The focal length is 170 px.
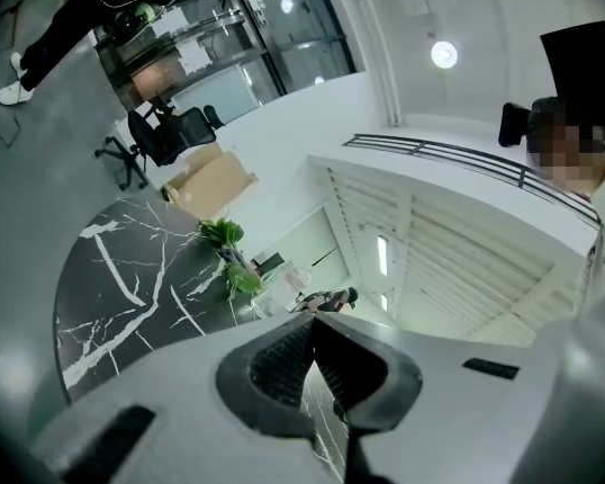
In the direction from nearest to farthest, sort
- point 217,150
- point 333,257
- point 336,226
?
1. point 217,150
2. point 336,226
3. point 333,257

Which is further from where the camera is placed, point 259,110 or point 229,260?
point 259,110

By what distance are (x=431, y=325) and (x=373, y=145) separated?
14.237 ft

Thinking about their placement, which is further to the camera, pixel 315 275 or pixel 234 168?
pixel 315 275

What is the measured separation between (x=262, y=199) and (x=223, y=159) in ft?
3.400

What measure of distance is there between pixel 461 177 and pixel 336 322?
208.3cm

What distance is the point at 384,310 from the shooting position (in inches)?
203.82

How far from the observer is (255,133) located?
8.300 ft

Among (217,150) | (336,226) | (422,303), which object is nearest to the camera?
(217,150)

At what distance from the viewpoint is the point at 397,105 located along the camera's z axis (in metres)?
2.854

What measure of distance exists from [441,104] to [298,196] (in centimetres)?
356.2

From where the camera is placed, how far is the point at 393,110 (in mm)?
3045

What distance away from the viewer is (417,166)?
1.628 meters

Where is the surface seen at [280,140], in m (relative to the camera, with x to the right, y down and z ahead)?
(-0.414, -1.834, 2.760)

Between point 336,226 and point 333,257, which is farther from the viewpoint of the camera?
point 333,257

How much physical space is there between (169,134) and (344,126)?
3219 mm

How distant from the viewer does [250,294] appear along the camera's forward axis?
0.512 metres

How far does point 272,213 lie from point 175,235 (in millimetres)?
3145

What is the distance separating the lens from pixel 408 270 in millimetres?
3038

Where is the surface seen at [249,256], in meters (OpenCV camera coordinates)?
(-1.158, 0.311, 3.620)

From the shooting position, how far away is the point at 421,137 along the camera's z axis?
2415mm

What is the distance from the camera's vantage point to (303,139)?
9.553ft

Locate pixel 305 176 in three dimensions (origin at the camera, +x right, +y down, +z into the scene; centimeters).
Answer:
(5.0, -134.3, 330.8)
